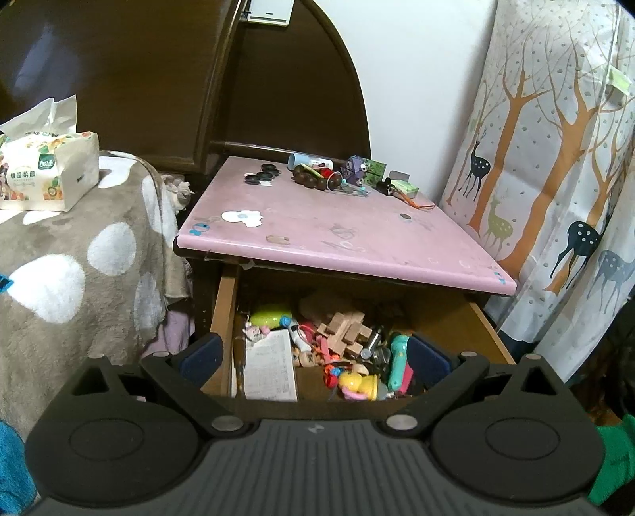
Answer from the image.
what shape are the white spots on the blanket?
they're roundish, like big ovals.
Which is the more distant of the point at column 524, row 283 and the deer-print curtain at column 556, row 178?
point at column 524, row 283
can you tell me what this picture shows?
a robot gripper is facing a nightstand with a pink top and an open drawer full of odds and ends, between a spotted blanket and a curtain with trees and deer on it.
